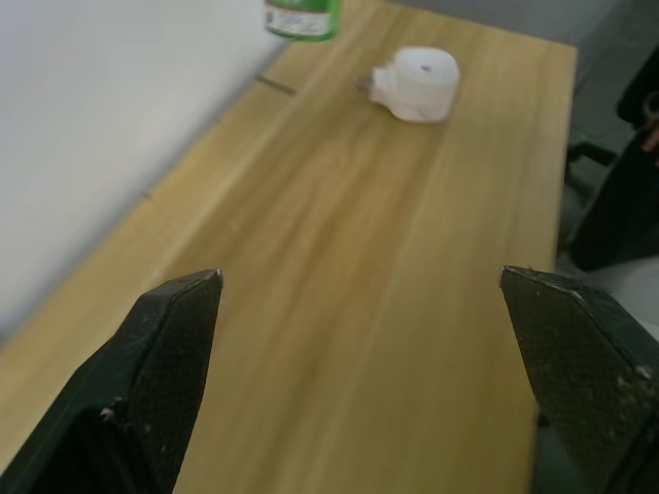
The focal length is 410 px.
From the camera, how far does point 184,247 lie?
282 mm

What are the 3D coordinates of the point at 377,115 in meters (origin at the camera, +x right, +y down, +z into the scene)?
(0.046, -0.122, 0.380)

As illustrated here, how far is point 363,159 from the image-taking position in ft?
1.132

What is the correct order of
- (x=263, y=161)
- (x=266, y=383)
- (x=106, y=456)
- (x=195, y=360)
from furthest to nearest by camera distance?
1. (x=263, y=161)
2. (x=266, y=383)
3. (x=195, y=360)
4. (x=106, y=456)

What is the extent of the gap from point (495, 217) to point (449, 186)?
45 millimetres

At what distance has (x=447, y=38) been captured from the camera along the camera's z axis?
475mm

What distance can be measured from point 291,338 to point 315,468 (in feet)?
0.237

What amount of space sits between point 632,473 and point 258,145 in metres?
0.327

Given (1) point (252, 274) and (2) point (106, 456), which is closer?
(2) point (106, 456)

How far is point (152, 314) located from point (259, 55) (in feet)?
1.323

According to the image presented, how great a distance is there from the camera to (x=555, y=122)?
0.389 meters

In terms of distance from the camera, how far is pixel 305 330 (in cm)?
24.8

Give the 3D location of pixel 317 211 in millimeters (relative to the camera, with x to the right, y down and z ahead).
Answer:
(-8, -26, 308)

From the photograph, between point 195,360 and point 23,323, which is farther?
point 23,323

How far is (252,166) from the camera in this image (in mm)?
332

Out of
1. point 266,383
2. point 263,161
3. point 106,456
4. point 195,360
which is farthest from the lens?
point 263,161

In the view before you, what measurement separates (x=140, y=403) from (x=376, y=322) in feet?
0.669

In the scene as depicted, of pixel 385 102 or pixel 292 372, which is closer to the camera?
pixel 292 372

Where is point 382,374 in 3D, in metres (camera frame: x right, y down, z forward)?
(0.031, 0.074, 0.234)

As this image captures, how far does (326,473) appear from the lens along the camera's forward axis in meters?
0.203

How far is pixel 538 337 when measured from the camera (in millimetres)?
86

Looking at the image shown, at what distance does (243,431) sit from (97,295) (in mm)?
129

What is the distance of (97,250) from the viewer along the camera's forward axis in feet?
0.909
